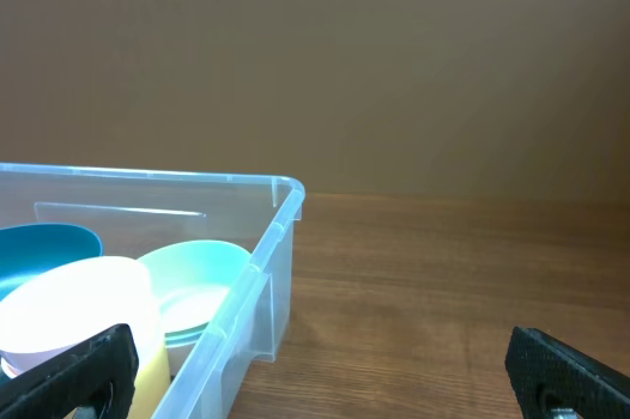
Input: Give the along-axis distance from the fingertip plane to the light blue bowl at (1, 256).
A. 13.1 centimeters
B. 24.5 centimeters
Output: B
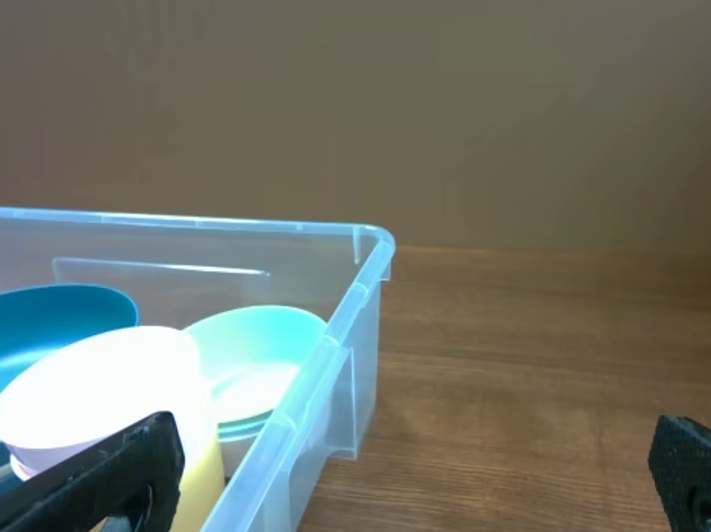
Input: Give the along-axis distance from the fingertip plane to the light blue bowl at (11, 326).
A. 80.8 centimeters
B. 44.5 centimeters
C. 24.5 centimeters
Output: C
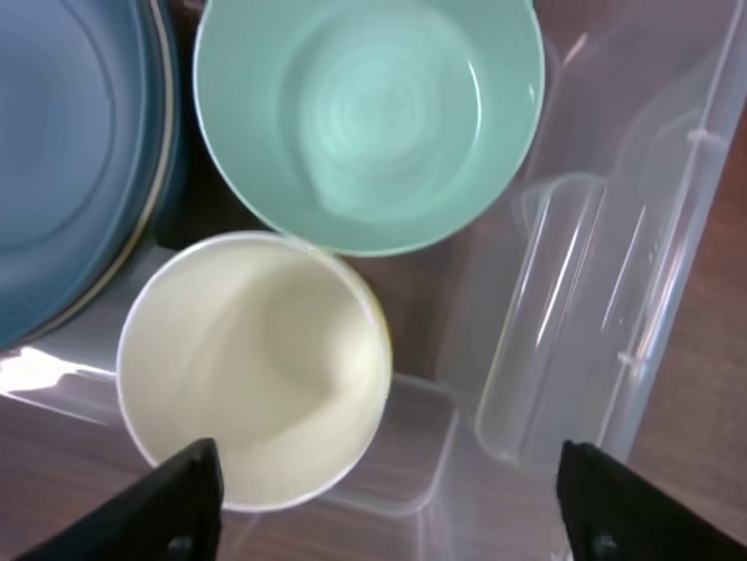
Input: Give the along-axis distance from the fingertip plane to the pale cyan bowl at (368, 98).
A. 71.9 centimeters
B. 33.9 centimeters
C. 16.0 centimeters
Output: C
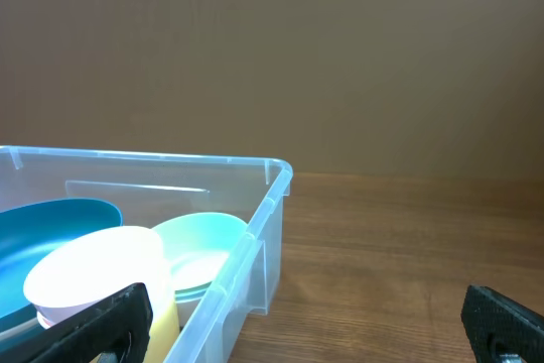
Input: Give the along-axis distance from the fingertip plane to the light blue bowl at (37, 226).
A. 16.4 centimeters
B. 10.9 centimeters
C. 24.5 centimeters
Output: C
